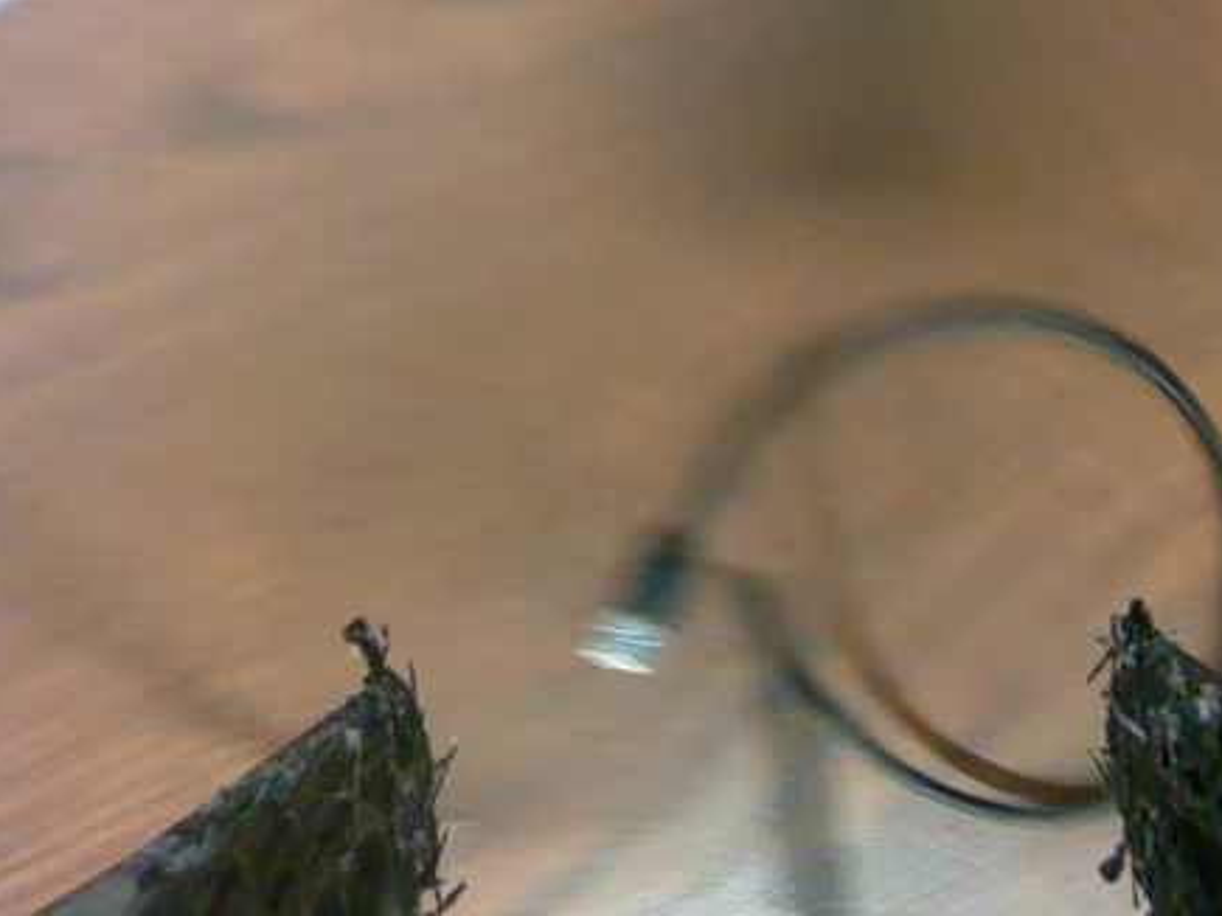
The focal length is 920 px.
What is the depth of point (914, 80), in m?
0.244
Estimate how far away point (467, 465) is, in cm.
25.2
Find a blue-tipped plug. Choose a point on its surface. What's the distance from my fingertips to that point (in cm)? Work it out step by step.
Where the fingertips would meet: at (740, 741), depth ≈ 9.5 cm
Blue-tipped plug: at (627, 636), depth ≈ 24.0 cm
Ahead = object depth - fingertip depth = 24.0 - 9.5 = 14.5 cm
Right of the fingertips ≈ -3.0 cm
Down from the fingertips ≈ 2.6 cm
Straight-line distance = √(ahead² + right² + down²) = √(14.5² + (-3.0)² + 2.6²) = 15.0 cm
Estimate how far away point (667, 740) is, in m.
0.236
